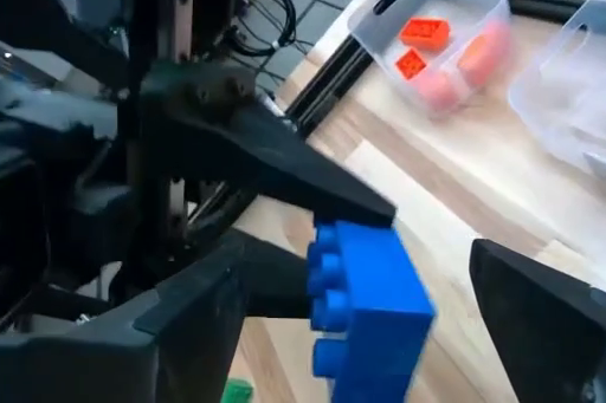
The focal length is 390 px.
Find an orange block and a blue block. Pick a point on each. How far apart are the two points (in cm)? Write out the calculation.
Orange block: pixel (425, 34), depth ≈ 49.7 cm
Blue block: pixel (372, 309), depth ≈ 8.3 cm
Difference across the image ≈ 26.3 cm
Depth difference = 49.7 − 8.3 = 41.4 cm
Straight-line distance = √(difference across the image² + depth difference²) = √(26.3² + 41.4²) = 49.0 cm
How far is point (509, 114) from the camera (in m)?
0.402
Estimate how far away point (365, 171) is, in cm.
50.3
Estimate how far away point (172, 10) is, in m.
0.117
